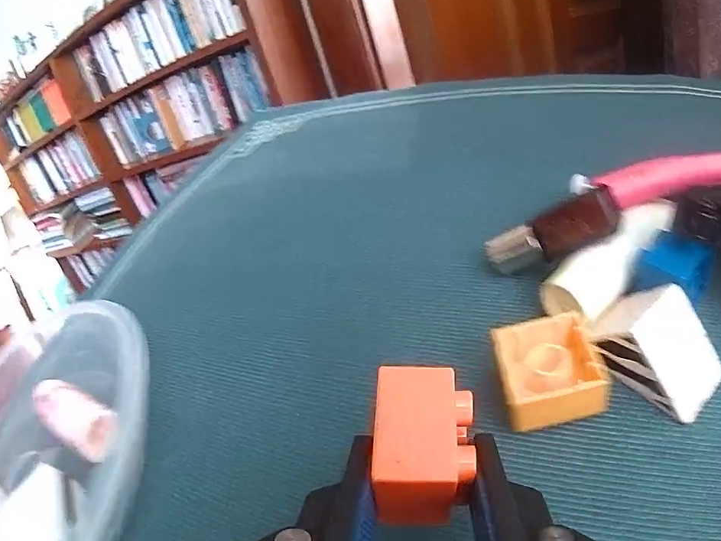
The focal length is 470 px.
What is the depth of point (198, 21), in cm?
91.2
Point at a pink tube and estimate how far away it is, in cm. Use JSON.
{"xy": [686, 175], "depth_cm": 18.7}
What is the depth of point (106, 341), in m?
0.21
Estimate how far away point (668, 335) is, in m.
0.14
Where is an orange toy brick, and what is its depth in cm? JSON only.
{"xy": [415, 443], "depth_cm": 10.6}
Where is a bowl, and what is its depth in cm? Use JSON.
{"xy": [121, 347], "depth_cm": 19.2}
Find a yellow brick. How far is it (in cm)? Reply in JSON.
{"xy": [549, 382], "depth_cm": 14.4}
